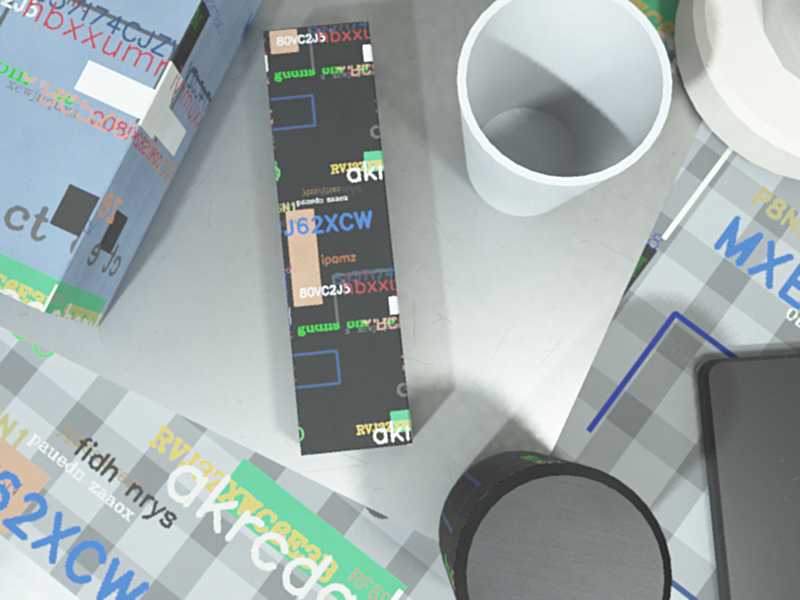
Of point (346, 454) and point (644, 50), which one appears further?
point (346, 454)

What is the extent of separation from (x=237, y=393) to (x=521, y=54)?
0.20m

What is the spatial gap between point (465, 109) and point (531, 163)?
108 mm

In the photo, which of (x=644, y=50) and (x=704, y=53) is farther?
(x=704, y=53)

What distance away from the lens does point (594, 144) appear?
0.41 metres

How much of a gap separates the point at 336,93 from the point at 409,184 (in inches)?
2.32

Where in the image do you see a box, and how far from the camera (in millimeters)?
[336,240], 391 millimeters

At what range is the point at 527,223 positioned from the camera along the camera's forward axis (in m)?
0.43

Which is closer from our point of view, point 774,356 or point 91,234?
point 91,234

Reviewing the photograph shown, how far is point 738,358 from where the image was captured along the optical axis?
41.7 centimetres

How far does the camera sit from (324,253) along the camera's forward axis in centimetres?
39.1

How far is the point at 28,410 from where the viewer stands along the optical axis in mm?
422

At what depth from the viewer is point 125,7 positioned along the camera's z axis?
14.72 inches

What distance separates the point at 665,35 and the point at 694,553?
0.25 m

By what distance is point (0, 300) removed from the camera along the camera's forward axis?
426 mm

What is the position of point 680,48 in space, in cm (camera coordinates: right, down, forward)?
(13.2, -11.9, 43.3)

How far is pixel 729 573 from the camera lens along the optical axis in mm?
404

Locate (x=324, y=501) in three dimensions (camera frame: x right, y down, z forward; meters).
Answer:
(-0.034, 0.092, 0.418)
